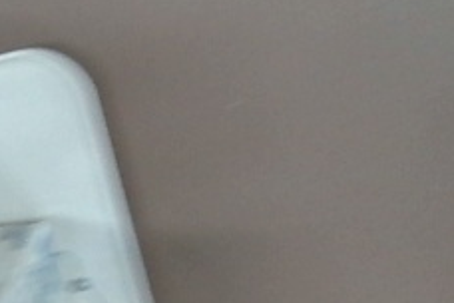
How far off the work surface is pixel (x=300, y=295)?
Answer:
0 millimetres
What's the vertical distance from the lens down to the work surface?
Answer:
412 millimetres
